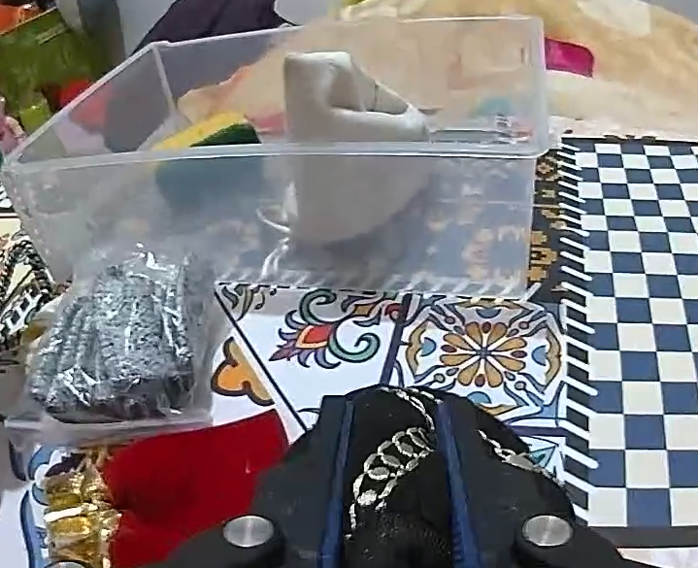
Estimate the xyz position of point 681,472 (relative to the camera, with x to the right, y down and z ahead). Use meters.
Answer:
(0.109, 0.063, 0.169)

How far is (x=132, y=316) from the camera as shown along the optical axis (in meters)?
0.216

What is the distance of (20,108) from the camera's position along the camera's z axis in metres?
1.025

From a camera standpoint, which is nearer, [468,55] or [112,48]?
[468,55]

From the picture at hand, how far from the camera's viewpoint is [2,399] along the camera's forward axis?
24.8 cm

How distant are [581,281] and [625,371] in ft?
0.173

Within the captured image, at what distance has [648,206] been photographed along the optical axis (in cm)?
27.5

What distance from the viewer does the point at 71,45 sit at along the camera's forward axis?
1590 millimetres

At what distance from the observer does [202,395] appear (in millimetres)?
231

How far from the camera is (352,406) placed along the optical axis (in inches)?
4.48

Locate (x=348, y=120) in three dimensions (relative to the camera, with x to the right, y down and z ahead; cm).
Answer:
(-0.1, -6.0, 21.7)

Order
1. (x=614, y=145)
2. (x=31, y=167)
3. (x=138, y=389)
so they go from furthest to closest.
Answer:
(x=614, y=145), (x=31, y=167), (x=138, y=389)

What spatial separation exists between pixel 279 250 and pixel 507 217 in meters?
0.097

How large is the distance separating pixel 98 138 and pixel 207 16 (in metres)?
0.743

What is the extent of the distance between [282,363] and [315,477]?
5.79 inches

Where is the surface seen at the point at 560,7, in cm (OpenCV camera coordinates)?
(29.9, -39.7, 75.8)

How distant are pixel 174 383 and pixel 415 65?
23.3cm

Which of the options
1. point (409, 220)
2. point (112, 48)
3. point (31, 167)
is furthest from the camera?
point (112, 48)

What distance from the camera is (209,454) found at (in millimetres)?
195

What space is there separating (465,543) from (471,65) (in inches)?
12.02

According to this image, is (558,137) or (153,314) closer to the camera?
(153,314)

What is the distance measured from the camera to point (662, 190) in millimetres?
282

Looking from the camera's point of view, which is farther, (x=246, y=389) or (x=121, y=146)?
(x=121, y=146)
